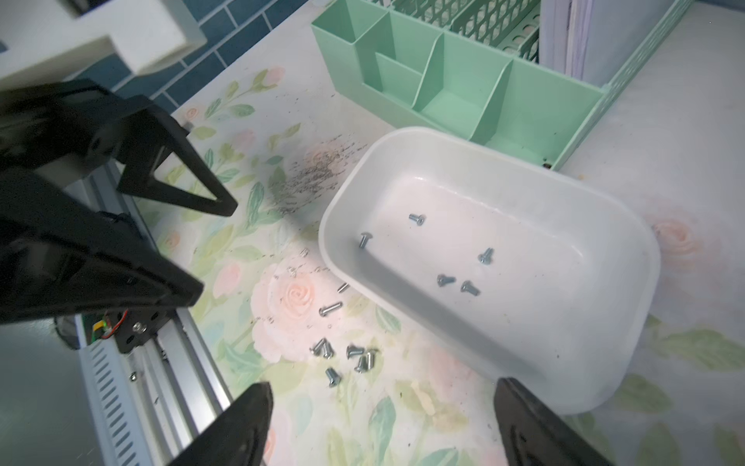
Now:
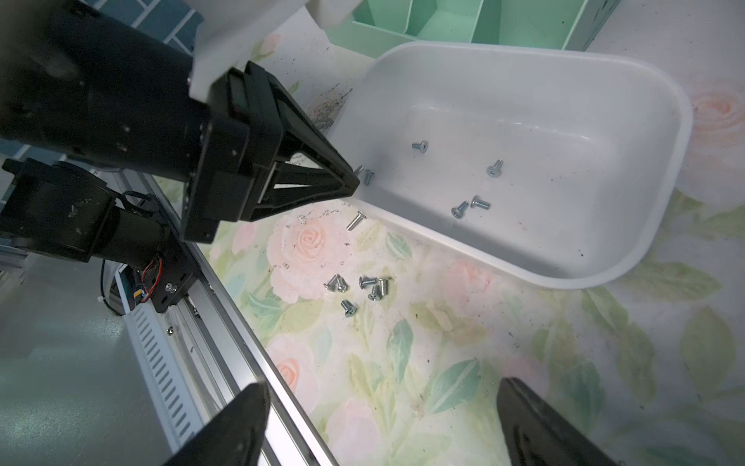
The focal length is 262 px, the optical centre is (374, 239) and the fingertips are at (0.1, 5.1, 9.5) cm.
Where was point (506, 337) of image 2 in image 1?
[485, 429]
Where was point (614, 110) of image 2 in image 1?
[594, 229]
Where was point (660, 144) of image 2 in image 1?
[633, 277]
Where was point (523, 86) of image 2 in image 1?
[518, 188]
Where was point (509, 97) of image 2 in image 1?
[504, 192]
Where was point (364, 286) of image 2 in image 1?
[350, 355]
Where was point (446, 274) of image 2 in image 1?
[433, 355]
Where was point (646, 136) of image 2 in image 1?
[620, 261]
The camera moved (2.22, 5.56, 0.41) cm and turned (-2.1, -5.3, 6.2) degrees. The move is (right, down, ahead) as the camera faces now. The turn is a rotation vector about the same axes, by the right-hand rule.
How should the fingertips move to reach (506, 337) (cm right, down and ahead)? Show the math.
Match in image 1: (485, 429)
Lens distortion: small, but non-square pixels can throw off triangulation
Estimated depth ~ 21.0 cm
Right of the camera ~ 10.5 cm
Down from the camera ~ 7.3 cm
From the fingertips = (right, down, depth) - fingertips = (10.5, 7.3, 21.0) - (0.1, 5.1, 9.5) = (10.4, 2.2, 11.5) cm
Between the fingers? no
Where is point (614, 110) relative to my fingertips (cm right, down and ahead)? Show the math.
Match in image 1: (594, 229)
Lens distortion: small, but non-square pixels can throw off triangulation
Estimated depth ~ 20.4 cm
Right of the camera ~ 18.7 cm
Down from the camera ~ -9.4 cm
From the fingertips = (right, down, depth) - fingertips = (18.7, -9.4, 20.4) - (0.1, 5.1, 9.5) = (18.6, -14.5, 10.9) cm
Between the fingers? no
